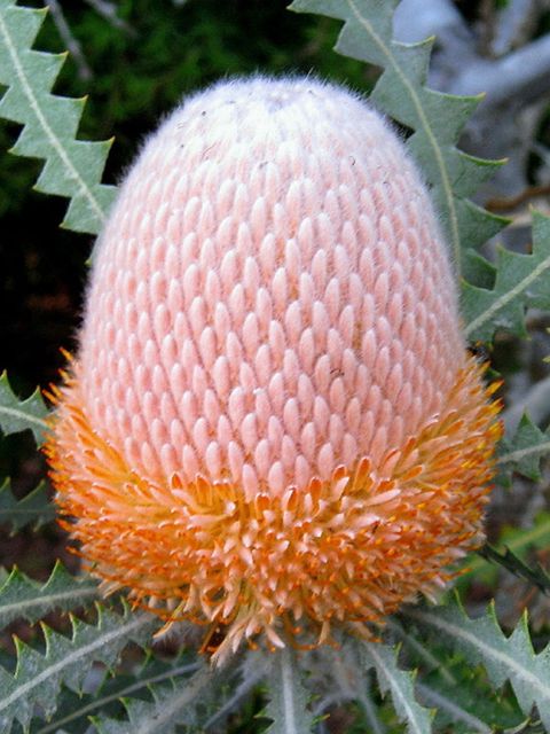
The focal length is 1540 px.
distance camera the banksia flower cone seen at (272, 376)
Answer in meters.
0.266 m, roughly.
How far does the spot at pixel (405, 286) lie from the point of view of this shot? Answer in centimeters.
Looks like 27.2 cm.
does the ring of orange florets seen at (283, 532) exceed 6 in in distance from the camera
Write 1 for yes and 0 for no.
1
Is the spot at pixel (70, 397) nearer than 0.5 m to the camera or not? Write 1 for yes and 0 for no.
1
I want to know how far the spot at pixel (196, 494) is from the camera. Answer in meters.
Roughly 0.273 m.
